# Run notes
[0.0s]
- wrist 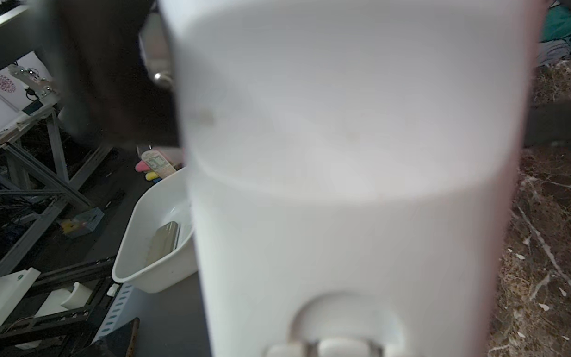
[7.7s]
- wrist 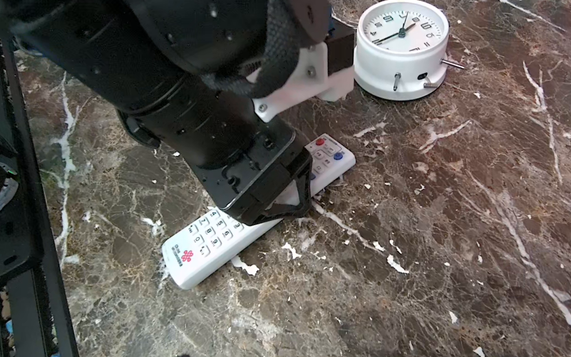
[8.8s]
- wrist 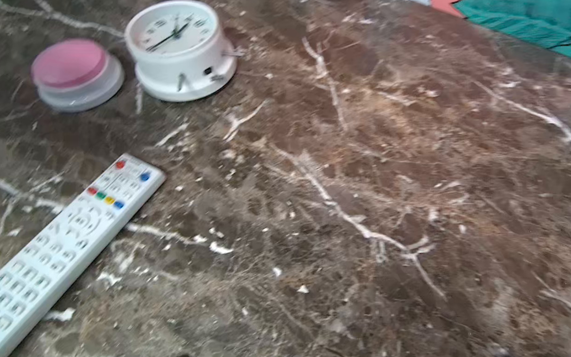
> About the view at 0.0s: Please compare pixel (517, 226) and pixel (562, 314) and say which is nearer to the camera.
pixel (562, 314)
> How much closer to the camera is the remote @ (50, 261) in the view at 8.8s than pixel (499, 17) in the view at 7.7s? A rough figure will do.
4 in
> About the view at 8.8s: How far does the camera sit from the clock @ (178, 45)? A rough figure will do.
15 in
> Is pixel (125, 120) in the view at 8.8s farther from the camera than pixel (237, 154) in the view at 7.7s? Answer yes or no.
yes
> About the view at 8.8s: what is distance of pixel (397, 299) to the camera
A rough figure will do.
10 in
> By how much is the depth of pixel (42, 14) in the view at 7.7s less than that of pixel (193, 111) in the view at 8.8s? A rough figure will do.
10 in
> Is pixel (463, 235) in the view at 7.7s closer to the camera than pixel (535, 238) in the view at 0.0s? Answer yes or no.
yes
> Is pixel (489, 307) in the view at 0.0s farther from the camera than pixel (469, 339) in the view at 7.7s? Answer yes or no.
no
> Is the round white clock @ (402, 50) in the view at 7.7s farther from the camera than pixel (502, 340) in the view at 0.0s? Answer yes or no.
yes
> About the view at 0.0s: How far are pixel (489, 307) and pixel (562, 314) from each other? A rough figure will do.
12 in
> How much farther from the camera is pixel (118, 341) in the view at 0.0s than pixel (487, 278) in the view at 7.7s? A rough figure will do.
12 in
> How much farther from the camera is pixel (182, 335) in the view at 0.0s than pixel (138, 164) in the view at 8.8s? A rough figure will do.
5 in
